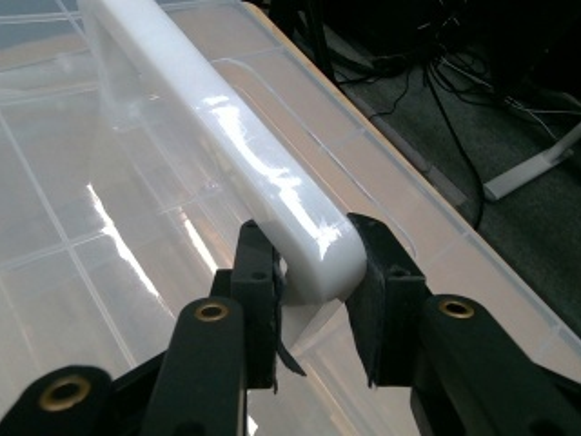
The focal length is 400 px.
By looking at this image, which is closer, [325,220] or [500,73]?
[325,220]

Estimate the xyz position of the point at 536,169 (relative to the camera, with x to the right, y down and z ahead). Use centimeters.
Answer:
(87.0, -17.0, 141.5)

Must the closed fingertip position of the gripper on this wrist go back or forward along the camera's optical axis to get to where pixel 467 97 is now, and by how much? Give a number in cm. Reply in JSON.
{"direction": "forward", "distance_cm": 149.2}

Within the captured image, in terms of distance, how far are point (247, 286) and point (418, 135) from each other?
1.465 m

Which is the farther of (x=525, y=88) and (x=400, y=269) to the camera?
(x=525, y=88)

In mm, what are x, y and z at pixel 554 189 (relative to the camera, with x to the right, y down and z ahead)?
(937, -100, 1420)

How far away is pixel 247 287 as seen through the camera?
3.03 inches

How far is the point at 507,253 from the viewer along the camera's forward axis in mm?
1228

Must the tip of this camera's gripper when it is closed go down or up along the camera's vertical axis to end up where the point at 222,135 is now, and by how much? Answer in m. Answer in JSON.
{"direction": "up", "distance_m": 0.027}

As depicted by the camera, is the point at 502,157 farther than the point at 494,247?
Yes

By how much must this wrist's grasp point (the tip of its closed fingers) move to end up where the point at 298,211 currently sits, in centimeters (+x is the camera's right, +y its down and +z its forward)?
(-0.4, -0.8, -2.3)

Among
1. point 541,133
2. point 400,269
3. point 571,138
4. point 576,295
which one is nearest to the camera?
point 400,269

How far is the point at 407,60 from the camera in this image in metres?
1.575

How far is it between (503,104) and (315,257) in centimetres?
181.4

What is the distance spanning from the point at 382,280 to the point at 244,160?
42mm

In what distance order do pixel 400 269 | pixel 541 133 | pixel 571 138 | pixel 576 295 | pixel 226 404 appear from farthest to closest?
1. pixel 541 133
2. pixel 571 138
3. pixel 576 295
4. pixel 400 269
5. pixel 226 404

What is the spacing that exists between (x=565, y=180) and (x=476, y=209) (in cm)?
44.3

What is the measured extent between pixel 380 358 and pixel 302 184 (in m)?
0.042

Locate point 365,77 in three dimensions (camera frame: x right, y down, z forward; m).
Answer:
(0.292, -0.547, 1.541)

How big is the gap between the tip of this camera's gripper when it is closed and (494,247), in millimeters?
1279

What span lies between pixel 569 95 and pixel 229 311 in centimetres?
204.8

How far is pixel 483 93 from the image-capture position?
1632 mm

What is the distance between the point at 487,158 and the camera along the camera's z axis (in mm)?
1431

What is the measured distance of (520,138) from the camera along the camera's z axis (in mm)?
1527

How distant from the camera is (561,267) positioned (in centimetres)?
123.8

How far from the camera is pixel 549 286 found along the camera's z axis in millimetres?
1193

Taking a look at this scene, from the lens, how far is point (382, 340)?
0.080 meters
